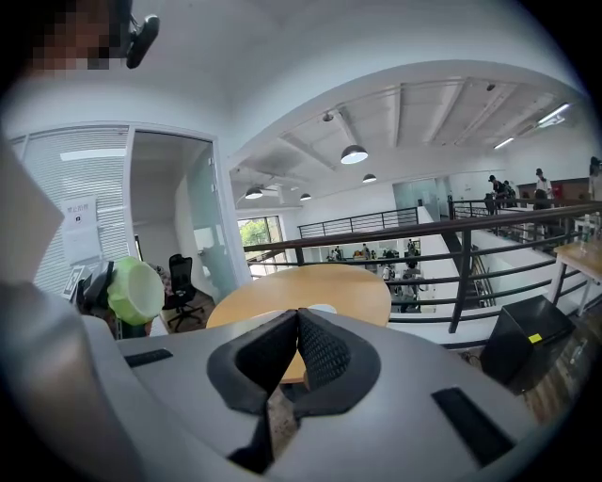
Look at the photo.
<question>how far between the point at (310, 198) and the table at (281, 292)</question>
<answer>Straight line: 6.82 metres.</answer>
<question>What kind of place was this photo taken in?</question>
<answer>It was taken on an upper level of an indoor workspace with white walls, overlooking a lower floor.</answer>
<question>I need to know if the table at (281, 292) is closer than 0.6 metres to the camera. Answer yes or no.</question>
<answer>No</answer>
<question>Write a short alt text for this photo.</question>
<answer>A fisheye view past a gripper's dark jaws toward a rounded wooden table beside a railing in a bright, open office.</answer>
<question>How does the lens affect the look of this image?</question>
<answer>Wide fisheye distortion with dark corners</answer>
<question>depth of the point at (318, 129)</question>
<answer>3.50 metres, roughly.</answer>
